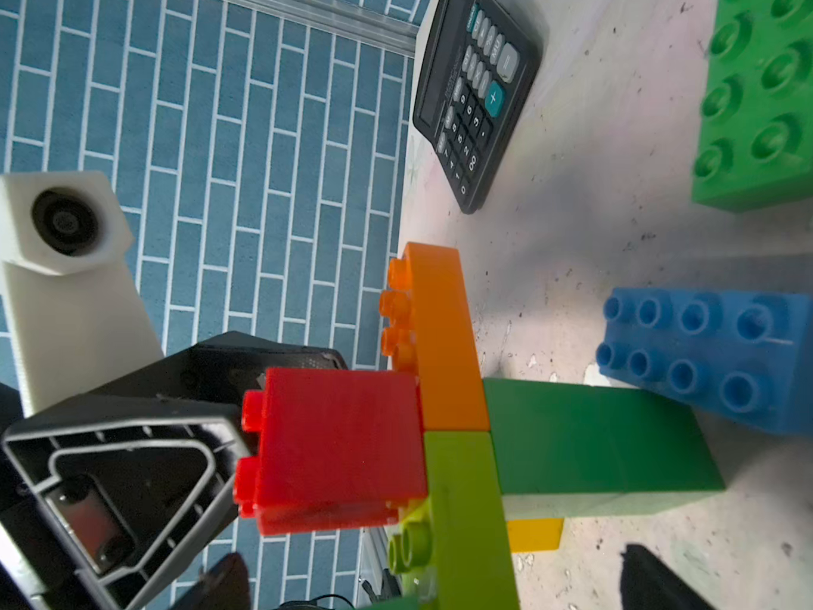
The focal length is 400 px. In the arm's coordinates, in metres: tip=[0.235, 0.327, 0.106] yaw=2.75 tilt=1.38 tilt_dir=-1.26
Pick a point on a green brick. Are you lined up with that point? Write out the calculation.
Green brick: pixel (801, 20)
Where the gripper would land if lowered vertically: (427, 565)
Offset right in the image ≈ 0.067 m
Offset up in the image ≈ 0.115 m
Image right, in the arm's axes = (cos(yaw), sin(yaw)) = (cos(2.75), sin(2.75)) = (-0.924, 0.382)
Image up, in the arm's axes = (-sin(yaw), cos(yaw)) = (-0.382, -0.924)
Move = offset right × image right + offset up × image up = 0.067 × (-0.924, 0.382) + 0.115 × (-0.382, -0.924) = (-0.106, -0.081) m
Target = tip + move = (0.235, 0.327) + (-0.106, -0.081) = (0.129, 0.246) m
Distance to move = √((-0.106)² + (-0.081)²) = 0.133 m
Lined up (within 0.02 m)? 0.133 ≥ 0.02, so no
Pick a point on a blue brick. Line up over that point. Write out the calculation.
Blue brick: pixel (750, 356)
Where the gripper would land if lowered vertically: (427, 565)
Offset right in the image ≈ 0.033 m
Offset up in the image ≈ 0.046 m
Image right, in the arm's axes = (cos(yaw), sin(yaw)) = (cos(2.75), sin(2.75)) = (-0.924, 0.382)
Image up, in the arm's axes = (-sin(yaw), cos(yaw)) = (-0.382, -0.924)
Move = offset right × image right + offset up × image up = 0.033 × (-0.924, 0.382) + 0.046 × (-0.382, -0.924) = (-0.048, -0.030) m
Target = tip + move = (0.235, 0.327) + (-0.048, -0.030) = (0.187, 0.297) m
Distance to move = √((-0.048)² + (-0.030)²) = 0.057 m
Lined up before the move (within 0.02 m)? 0.057 ≥ 0.02, so no
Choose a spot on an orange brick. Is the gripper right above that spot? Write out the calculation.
Orange brick: pixel (428, 338)
Where the gripper would land if lowered vertically: (427, 565)
Offset right in the image ≈ -0.005 m
Offset up in the image ≈ 0.056 m
Image right, in the arm's axes = (cos(yaw), sin(yaw)) = (cos(2.75), sin(2.75)) = (-0.924, 0.382)
Image up, in the arm's axes = (-sin(yaw), cos(yaw)) = (-0.382, -0.924)
Move = offset right × image right + offset up × image up = -0.005 × (-0.924, 0.382) + 0.056 × (-0.382, -0.924) = (-0.017, -0.054) m
Target = tip + move = (0.235, 0.327) + (-0.017, -0.054) = (0.218, 0.273) m
Distance to move = √((-0.017)² + (-0.054)²) = 0.057 m
Lined up (within 0.02 m)? 0.057 ≥ 0.02, so no
